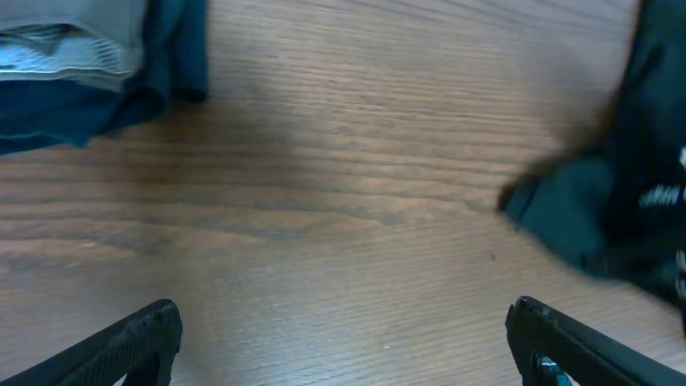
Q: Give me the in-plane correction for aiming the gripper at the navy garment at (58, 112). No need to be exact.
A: Left by 0.13 m and up by 0.04 m.
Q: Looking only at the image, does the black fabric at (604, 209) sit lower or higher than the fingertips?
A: Higher.
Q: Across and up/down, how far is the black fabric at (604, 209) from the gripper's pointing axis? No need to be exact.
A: Right by 0.25 m and down by 0.09 m.
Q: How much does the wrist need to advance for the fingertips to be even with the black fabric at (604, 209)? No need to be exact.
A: 0.22 m.
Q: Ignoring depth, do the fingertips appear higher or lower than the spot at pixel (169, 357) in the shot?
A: Higher.
